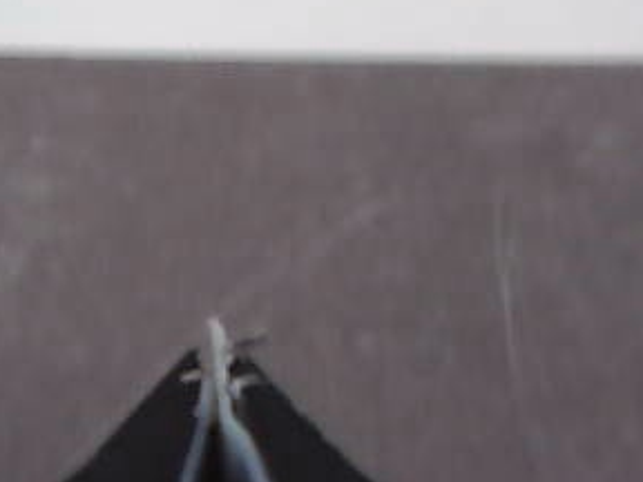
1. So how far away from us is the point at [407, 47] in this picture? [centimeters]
76.8 centimeters
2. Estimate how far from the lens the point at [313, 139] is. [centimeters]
62.9 centimeters
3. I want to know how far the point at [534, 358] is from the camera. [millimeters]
431 millimeters
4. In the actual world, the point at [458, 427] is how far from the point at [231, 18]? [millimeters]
447 millimeters
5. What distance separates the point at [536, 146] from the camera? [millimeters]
636 millimeters
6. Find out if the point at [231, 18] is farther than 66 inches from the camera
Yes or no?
No
